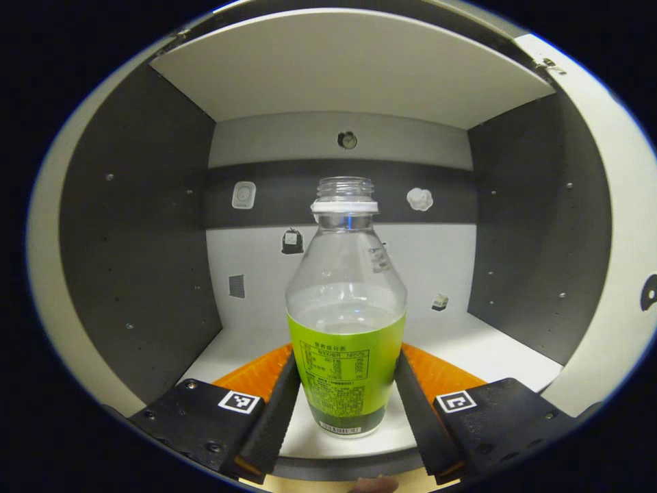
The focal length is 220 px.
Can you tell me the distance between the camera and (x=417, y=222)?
343 millimetres

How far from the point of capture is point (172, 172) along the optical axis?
0.214 metres

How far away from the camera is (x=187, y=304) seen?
0.819 ft

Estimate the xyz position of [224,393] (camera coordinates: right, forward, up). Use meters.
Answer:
(-0.046, 0.065, -0.070)

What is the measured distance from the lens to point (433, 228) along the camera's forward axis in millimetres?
346

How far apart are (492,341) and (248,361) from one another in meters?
0.376

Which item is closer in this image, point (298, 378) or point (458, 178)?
point (298, 378)

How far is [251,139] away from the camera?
1.019ft

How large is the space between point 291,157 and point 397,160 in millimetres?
177

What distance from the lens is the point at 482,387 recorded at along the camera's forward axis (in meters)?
0.057

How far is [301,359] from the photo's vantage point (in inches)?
3.92

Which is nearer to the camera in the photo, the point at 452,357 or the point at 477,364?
the point at 477,364

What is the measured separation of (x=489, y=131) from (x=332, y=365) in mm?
457

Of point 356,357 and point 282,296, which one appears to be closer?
point 356,357

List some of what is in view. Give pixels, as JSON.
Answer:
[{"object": "clear capless bottle", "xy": [347, 342]}]

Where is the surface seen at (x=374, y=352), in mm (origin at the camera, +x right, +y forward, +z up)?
(20, 87, -55)

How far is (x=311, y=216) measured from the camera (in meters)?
0.328

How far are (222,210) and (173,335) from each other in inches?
8.73
